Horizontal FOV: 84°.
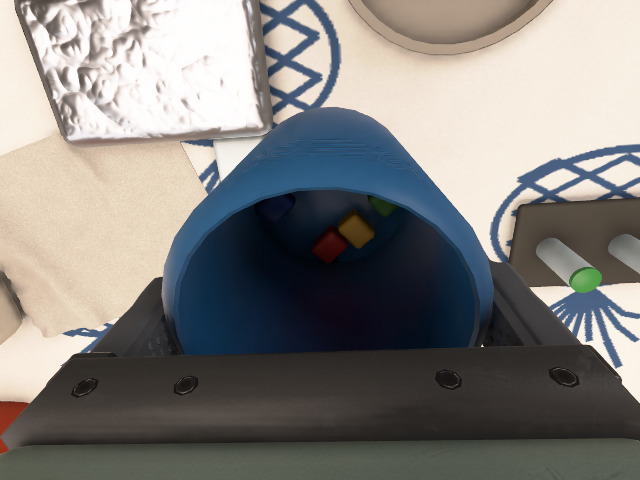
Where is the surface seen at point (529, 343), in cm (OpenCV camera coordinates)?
(5.4, 2.7, 9.2)

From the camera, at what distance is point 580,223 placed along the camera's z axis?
399mm

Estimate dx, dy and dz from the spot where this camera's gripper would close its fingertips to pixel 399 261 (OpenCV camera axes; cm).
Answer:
(4.1, 0.5, 4.0)

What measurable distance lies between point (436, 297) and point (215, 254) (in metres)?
0.097

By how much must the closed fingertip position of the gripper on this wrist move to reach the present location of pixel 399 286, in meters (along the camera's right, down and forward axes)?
(0.038, 0.017, 0.024)

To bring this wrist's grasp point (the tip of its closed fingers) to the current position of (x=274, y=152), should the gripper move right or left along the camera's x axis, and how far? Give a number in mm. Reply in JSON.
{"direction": "left", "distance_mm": 18}

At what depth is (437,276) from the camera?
0.155 m

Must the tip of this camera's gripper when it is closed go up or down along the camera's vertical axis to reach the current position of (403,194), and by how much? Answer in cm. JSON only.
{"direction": "up", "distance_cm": 1.9}

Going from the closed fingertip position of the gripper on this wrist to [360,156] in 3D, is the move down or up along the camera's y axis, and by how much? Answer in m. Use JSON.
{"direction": "up", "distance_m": 0.030}

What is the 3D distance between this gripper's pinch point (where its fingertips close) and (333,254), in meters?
0.061

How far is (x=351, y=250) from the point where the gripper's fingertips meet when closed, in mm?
78

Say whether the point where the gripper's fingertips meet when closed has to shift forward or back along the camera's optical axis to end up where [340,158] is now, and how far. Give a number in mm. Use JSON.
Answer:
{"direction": "back", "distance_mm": 72}

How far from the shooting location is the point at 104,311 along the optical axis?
493 mm

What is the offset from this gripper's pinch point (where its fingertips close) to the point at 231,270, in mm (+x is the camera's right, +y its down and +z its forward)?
(-47, 7, 8)

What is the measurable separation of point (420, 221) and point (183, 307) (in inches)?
4.92

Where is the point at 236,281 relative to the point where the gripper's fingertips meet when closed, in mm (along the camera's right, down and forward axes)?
(-45, 13, 10)

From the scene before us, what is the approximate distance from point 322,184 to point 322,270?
0.151 meters

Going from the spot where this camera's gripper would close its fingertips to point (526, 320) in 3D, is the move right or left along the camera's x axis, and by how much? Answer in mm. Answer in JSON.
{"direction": "right", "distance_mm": 53}

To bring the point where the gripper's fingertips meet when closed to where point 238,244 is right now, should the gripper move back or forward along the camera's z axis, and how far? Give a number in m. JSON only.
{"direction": "forward", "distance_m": 0.025}

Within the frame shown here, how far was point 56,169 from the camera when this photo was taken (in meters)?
0.408
